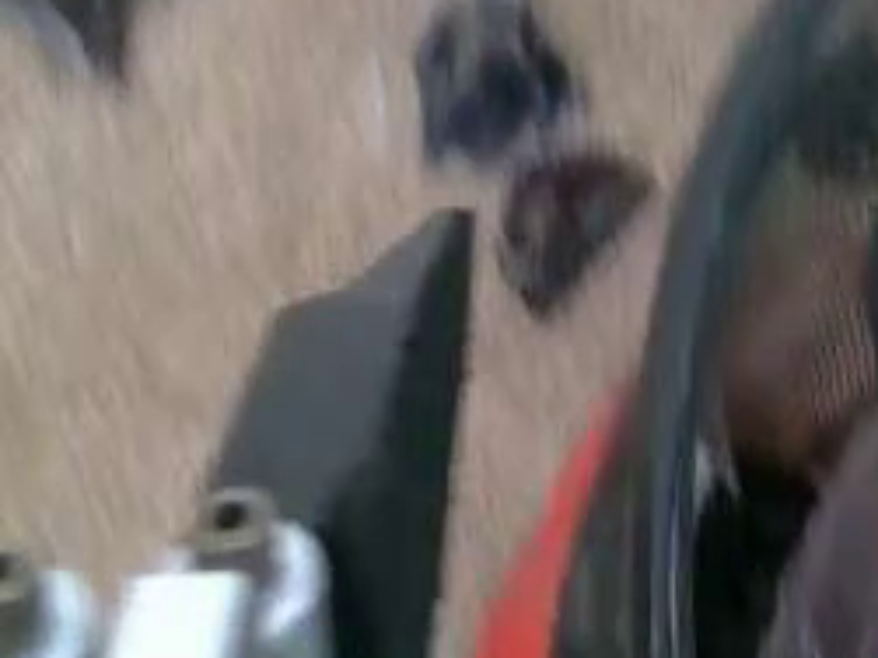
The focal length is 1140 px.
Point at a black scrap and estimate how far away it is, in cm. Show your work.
Position in the image: (575, 201)
Edge pixels: (505, 281), (610, 154)
Apparent size = sqrt((610 - 505)^2 + (281 - 154)^2) = 165 px
Physical size ≈ 6.1 cm
Distance from the camera = focal length * physical size / apparent size = 1140 * 6.1 / 165 = 42.1 cm
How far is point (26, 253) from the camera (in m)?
0.378
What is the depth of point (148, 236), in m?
0.393
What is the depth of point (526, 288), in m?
0.433
